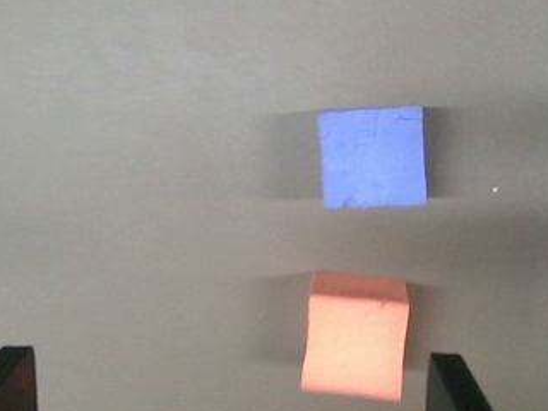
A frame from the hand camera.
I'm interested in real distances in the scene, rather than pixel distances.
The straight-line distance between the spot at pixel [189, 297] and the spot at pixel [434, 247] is 7.0 inches.
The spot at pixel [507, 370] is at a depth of 18.4 inches.
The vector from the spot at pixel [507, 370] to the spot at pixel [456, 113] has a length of 7.1 inches.
